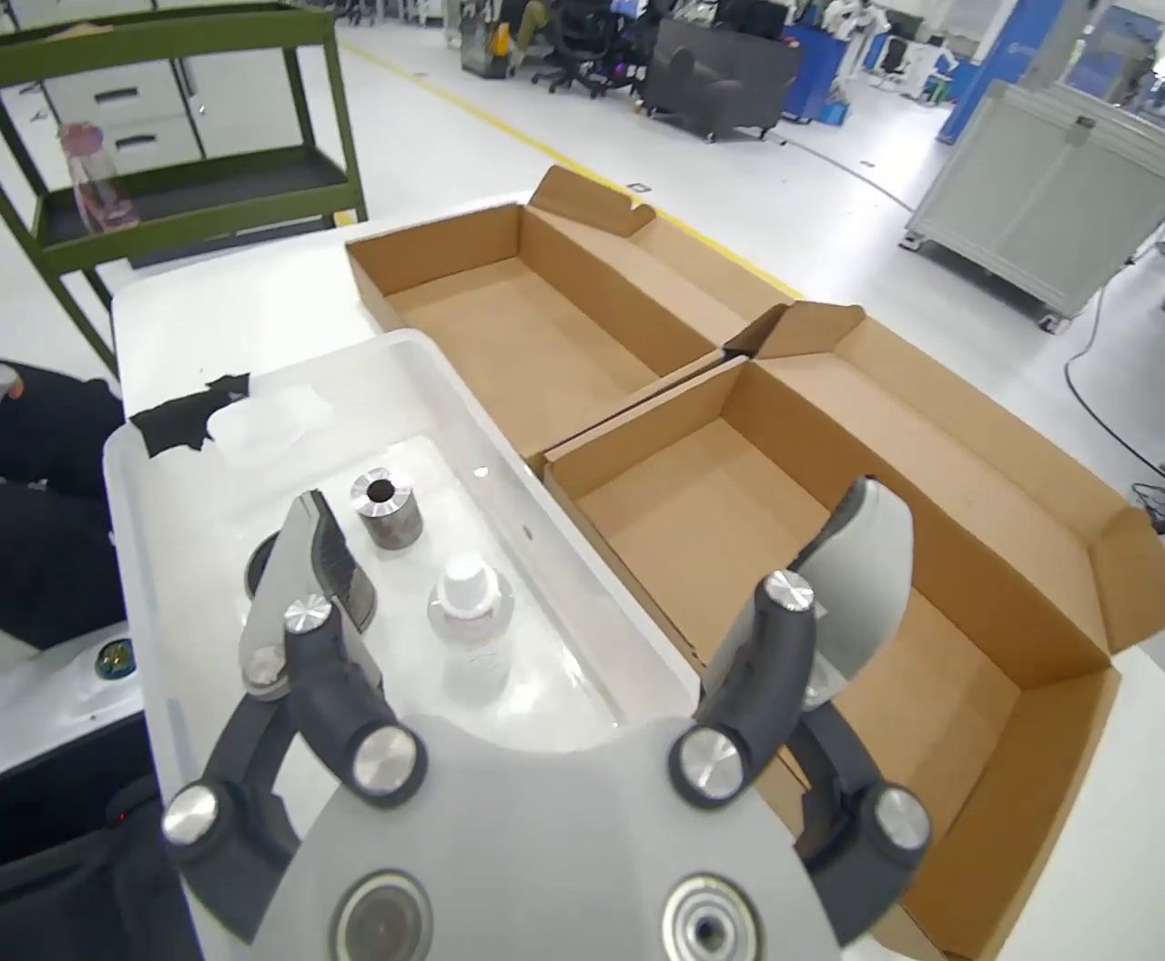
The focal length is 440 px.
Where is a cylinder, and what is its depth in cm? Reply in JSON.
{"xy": [386, 509], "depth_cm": 27.6}
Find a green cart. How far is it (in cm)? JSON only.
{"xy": [243, 39], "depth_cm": 68.6}
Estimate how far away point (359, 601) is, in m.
0.260
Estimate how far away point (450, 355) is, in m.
0.431
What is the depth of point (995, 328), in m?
1.739
